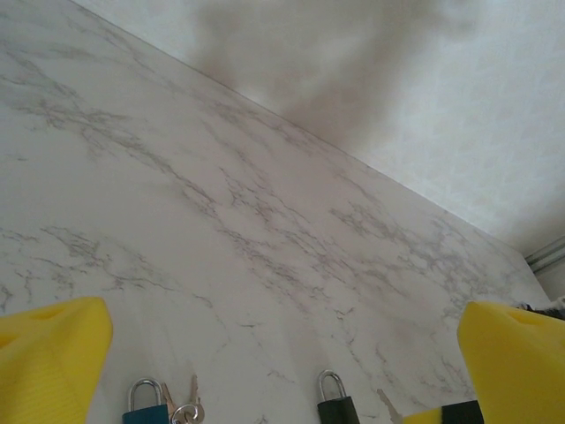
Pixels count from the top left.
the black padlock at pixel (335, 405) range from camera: 26.4 cm
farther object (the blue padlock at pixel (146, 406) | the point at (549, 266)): the point at (549, 266)
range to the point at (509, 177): 62.4 cm
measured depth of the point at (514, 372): 7.4 cm
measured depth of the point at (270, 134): 49.4 cm
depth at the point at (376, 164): 61.1 cm
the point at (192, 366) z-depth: 23.8 cm
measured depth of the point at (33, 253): 22.7 cm
